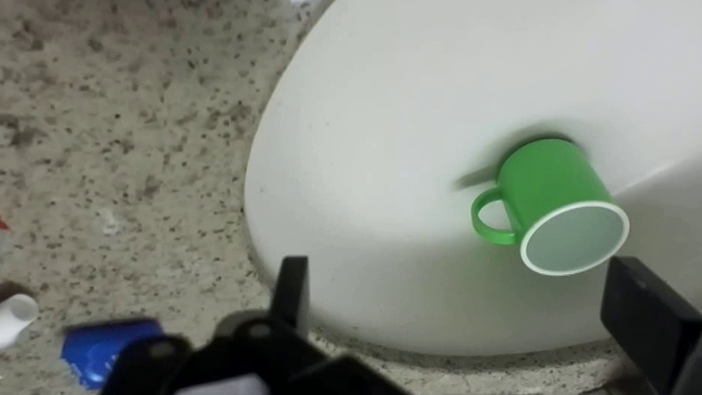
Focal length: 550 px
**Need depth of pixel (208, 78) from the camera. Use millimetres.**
216 millimetres

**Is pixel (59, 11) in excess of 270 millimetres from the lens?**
no

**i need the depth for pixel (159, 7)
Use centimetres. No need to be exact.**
20 centimetres

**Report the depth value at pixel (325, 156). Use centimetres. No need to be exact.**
37 centimetres

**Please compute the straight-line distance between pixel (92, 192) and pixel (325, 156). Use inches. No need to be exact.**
6 inches

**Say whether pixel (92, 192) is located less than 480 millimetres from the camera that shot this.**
yes

